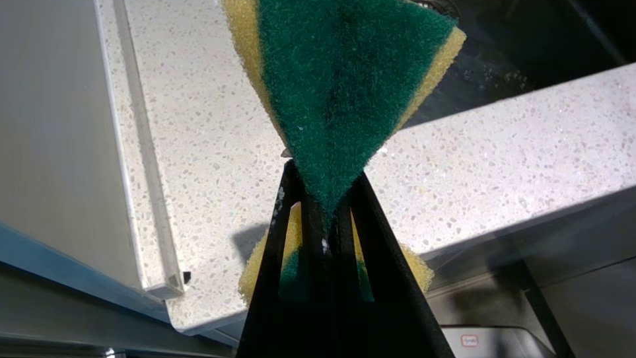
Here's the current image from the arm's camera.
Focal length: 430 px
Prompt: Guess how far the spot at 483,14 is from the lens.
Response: 685 mm.

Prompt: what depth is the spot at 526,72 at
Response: 652 mm.

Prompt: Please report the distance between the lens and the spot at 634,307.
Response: 751 mm.

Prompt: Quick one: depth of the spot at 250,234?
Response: 314 mm.

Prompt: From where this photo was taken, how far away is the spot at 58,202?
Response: 173 mm.

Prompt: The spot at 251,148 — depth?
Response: 344 mm.

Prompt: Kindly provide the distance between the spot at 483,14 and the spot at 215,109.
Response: 511 mm.

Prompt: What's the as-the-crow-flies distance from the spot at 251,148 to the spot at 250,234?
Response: 72 mm.

